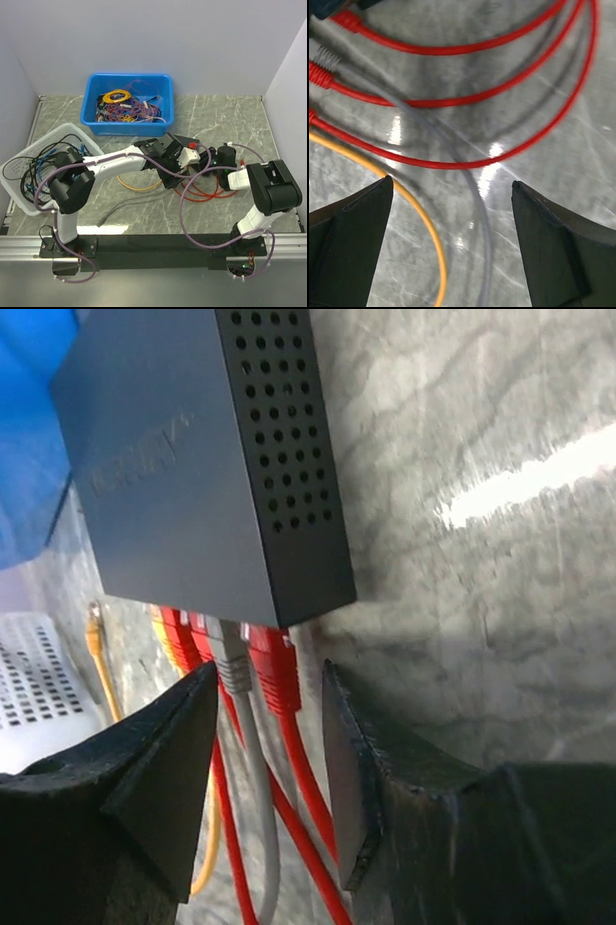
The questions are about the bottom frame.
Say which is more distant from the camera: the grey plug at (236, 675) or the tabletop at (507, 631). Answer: The grey plug
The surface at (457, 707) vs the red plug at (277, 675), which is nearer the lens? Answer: The surface at (457, 707)
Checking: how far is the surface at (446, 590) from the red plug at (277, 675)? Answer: Around 6.1cm
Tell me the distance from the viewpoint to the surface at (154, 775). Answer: Around 8.2cm
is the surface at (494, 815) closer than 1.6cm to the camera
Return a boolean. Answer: False
